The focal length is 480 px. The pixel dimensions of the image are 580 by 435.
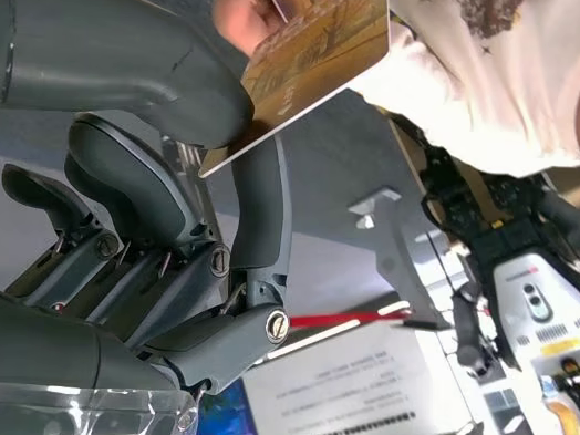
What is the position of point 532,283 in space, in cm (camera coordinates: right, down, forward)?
(80.6, 22.3, 166.2)

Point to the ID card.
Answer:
(321, 38)

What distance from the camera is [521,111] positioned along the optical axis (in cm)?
66.8

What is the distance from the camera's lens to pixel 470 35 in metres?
0.670

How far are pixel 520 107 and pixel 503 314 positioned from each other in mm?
1203

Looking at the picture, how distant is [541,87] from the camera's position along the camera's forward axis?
2.133 feet

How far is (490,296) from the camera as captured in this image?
173.1 centimetres

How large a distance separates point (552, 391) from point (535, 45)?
4.518ft

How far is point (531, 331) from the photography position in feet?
5.437

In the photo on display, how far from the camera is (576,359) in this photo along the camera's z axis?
163.2cm

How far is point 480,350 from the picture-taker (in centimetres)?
180.0

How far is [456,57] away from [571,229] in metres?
1.233

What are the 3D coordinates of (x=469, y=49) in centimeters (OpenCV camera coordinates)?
(24.0, -22.7, 66.9)

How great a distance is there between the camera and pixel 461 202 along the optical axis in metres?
1.974
